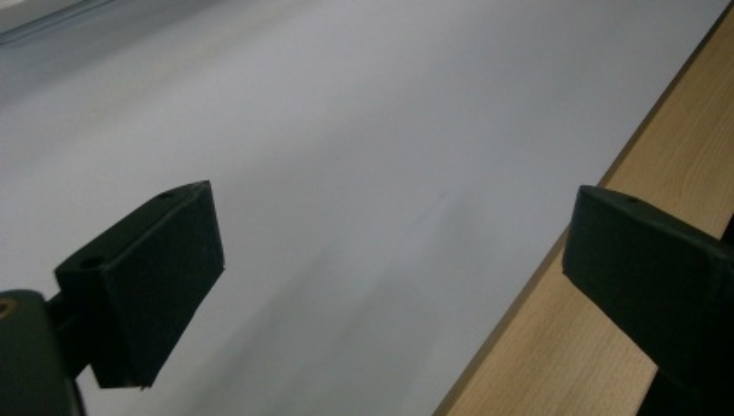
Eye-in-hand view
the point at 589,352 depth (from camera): 14.1 centimeters
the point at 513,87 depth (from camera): 19.1 centimeters
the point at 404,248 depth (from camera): 14.2 centimeters
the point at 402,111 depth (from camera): 17.8 centimeters
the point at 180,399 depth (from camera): 11.2 centimeters
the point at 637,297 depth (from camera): 7.2 centimeters
